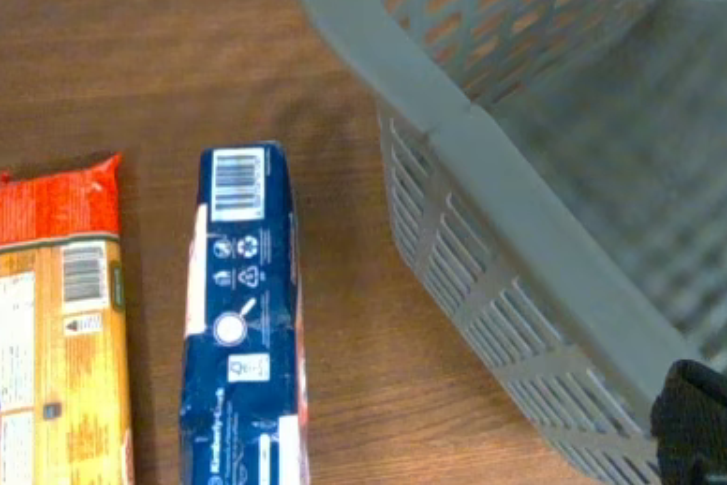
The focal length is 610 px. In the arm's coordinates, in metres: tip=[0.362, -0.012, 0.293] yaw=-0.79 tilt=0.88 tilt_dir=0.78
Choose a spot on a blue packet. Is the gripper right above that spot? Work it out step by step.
Blue packet: at (244, 412)
Spot straight below the gripper: (348, 445)
Gap right in the image ~ -0.054 m
Gap up in the image ~ 0.014 m
Image right, in the arm's axes = (cos(yaw), sin(yaw)) = (cos(-0.79), sin(-0.79)) = (0.704, -0.710)
Image up, in the arm's axes = (-sin(yaw), cos(yaw)) = (0.710, 0.704)
Move = gap right * image right + gap up * image up = -0.054 * (0.704, -0.710) + 0.014 * (0.710, 0.704) = (-0.028, 0.048) m
Target = tip + move = (0.362, -0.012) + (-0.028, 0.048) = (0.334, 0.036) m
Length of the move = sqrt((-0.028)**2 + 0.048**2) = 0.056 m
Lined up (within 0.02 m)? 0.056 >= 0.02, so no
